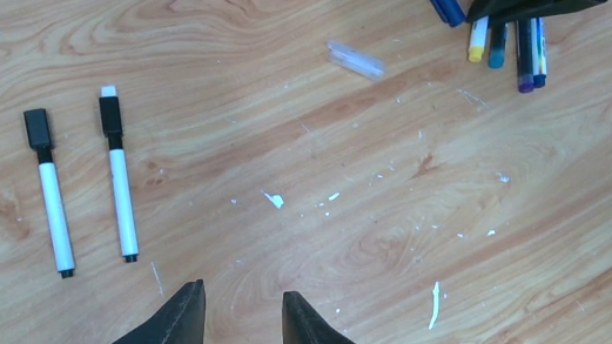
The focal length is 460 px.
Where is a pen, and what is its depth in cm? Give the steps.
Pixel: (37, 119)
Endpoints: (33, 109), (68, 276)
Apparent size = √((68 − 33)² + (276 − 109)²) = 171 px
True size ≈ 10.3 cm
Depth = focal length × true size ÷ apparent size = 460 × 10.3 ÷ 171 = 27.7 cm
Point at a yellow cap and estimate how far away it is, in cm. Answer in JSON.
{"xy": [475, 52], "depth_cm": 34.1}
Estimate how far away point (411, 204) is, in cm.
32.9
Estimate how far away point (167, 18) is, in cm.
30.8
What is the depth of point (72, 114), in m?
0.29
